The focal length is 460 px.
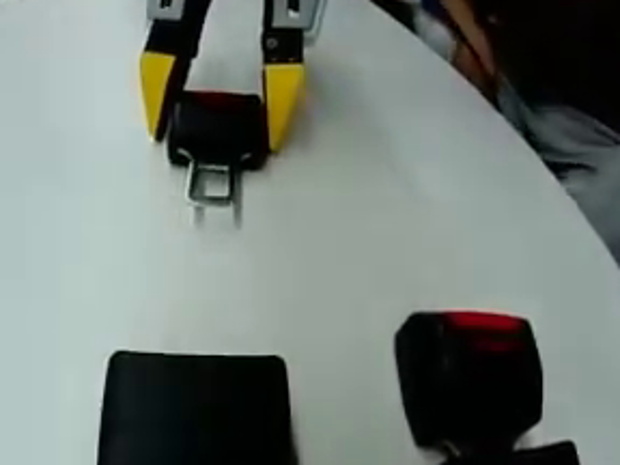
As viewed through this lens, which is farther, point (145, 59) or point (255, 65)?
point (255, 65)

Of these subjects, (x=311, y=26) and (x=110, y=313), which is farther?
(x=311, y=26)

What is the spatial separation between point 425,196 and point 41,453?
21.9 centimetres

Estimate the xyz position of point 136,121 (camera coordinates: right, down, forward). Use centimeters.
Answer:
(-10.0, -6.9, 25.3)

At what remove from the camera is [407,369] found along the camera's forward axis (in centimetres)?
15.0

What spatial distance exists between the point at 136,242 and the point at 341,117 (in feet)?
0.549

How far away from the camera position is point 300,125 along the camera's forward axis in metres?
0.278

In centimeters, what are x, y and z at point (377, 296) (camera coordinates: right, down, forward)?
(2.9, 2.6, 18.9)

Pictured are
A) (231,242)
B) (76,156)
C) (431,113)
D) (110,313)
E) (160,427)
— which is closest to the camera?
(160,427)

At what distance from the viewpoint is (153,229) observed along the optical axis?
191 millimetres

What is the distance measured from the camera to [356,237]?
0.212 metres

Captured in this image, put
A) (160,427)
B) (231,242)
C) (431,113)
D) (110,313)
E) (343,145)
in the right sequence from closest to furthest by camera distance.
(160,427)
(110,313)
(231,242)
(343,145)
(431,113)

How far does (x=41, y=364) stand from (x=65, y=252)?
55 mm

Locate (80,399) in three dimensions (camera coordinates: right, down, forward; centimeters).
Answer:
(-7.4, 5.5, 12.9)

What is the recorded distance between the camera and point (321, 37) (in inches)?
16.33

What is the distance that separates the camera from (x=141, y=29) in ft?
1.240

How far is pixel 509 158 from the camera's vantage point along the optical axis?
1.021ft

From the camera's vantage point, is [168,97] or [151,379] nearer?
[151,379]

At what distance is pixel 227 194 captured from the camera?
0.691 feet

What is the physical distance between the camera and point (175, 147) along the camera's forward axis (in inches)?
8.52

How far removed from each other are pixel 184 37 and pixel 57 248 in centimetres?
13.5

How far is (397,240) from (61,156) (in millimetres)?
181

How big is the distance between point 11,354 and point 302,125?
208mm
